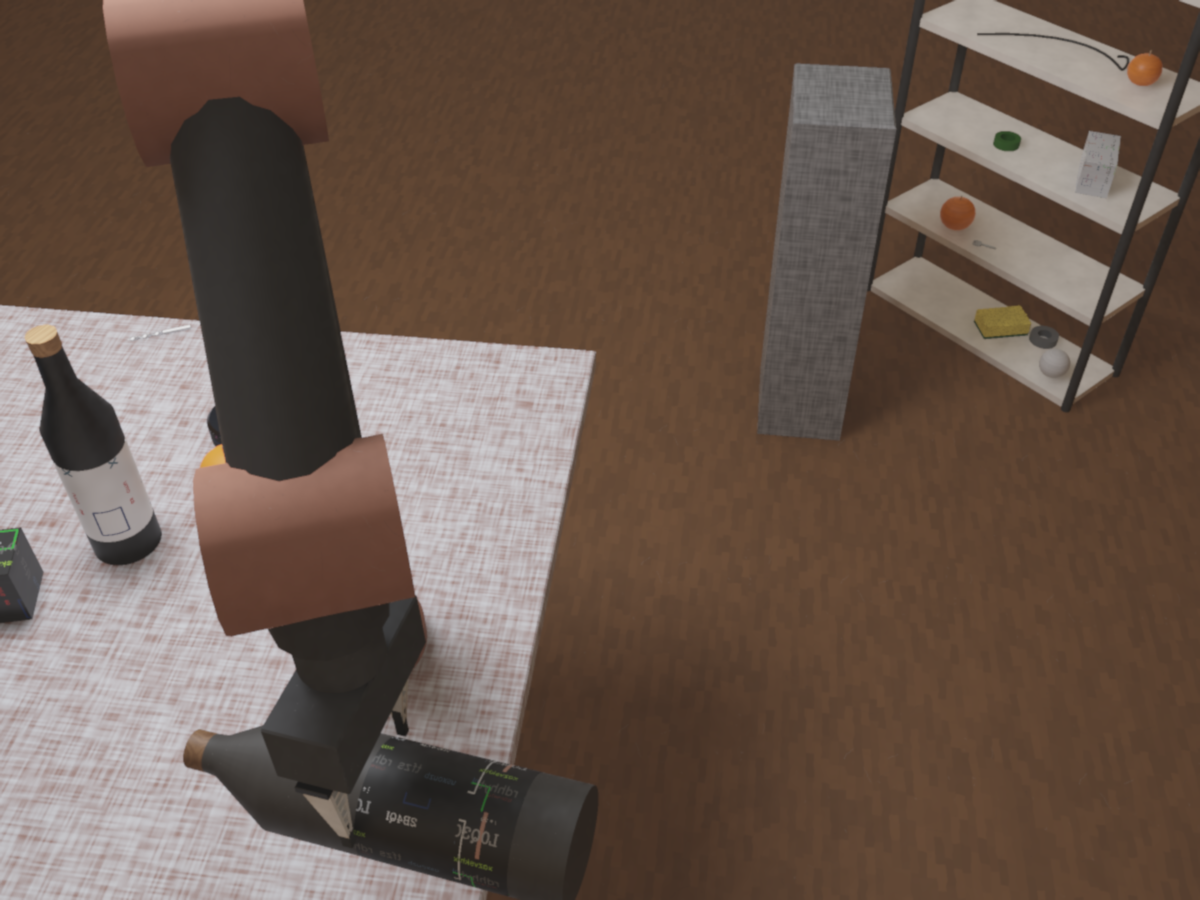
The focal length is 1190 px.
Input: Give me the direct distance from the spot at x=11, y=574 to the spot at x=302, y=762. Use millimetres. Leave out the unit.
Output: 661
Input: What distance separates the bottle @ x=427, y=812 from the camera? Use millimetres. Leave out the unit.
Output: 829
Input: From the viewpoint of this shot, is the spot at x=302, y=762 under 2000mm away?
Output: Yes
